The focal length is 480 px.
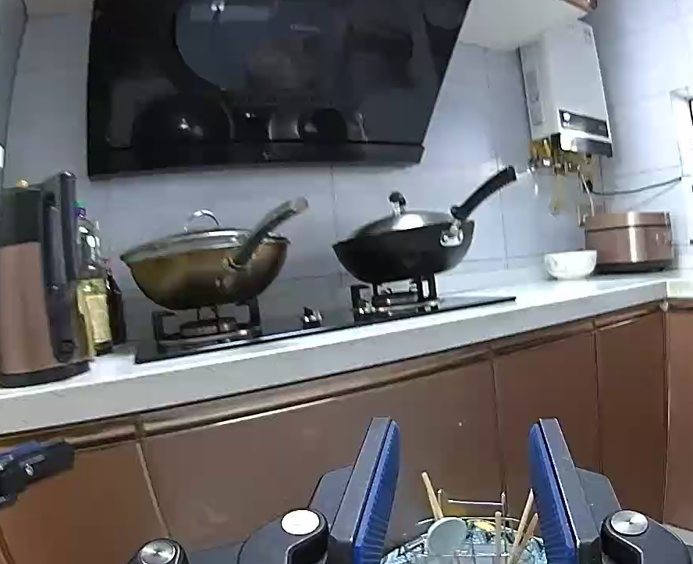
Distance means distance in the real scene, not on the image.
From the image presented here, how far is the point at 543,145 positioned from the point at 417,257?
89.1 cm

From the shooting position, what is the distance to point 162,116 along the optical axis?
3.230 ft

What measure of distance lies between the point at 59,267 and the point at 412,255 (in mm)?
654

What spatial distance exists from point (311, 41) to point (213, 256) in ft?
1.626

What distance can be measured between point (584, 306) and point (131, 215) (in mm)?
1035

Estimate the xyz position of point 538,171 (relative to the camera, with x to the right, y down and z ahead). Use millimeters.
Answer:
(669, -403, 1585)

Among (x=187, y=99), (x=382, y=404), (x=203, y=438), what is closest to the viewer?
(x=203, y=438)

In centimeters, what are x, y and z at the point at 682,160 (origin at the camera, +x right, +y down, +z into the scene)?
(118.0, -46.7, 138.8)

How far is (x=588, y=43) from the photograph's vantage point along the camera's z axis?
1.533 m

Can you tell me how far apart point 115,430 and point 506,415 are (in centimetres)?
62.6

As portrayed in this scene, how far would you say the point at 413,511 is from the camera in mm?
692

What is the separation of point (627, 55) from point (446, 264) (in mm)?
1354

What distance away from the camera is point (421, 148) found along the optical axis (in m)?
1.299

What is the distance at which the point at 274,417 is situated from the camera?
2.015 feet

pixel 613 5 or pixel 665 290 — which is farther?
pixel 613 5

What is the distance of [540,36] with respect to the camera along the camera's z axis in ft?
4.714

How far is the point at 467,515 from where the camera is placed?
73.9 centimetres

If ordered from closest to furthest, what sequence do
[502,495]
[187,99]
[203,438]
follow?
[203,438] < [502,495] < [187,99]

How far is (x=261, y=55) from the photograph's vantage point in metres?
0.878

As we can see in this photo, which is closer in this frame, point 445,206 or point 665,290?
point 665,290

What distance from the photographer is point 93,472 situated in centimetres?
51.1

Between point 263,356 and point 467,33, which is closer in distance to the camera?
point 263,356

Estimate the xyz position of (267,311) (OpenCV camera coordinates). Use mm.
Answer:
(-202, 72, 1211)
